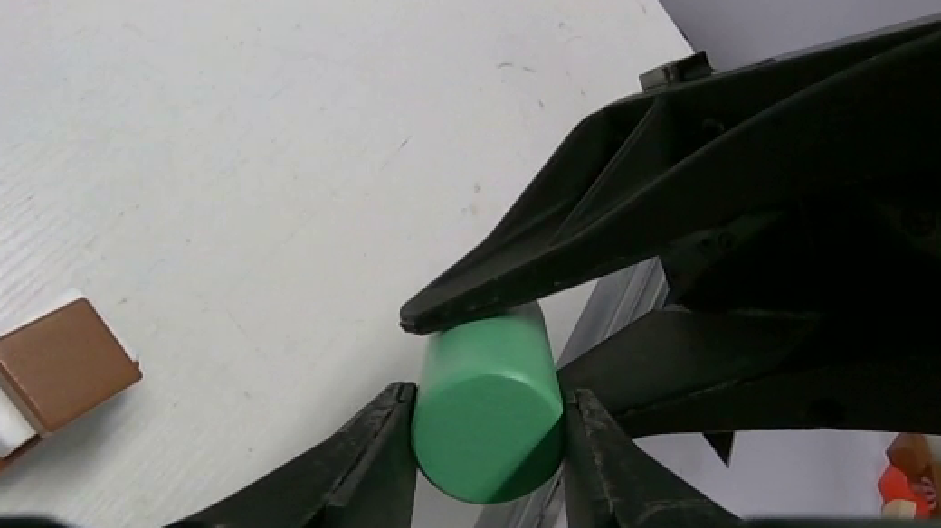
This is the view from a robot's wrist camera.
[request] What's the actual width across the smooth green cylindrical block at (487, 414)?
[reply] 2.8 cm.
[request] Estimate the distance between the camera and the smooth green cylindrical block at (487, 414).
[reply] 12.9 cm.
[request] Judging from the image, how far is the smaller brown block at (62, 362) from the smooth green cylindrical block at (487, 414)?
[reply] 14.4 cm.
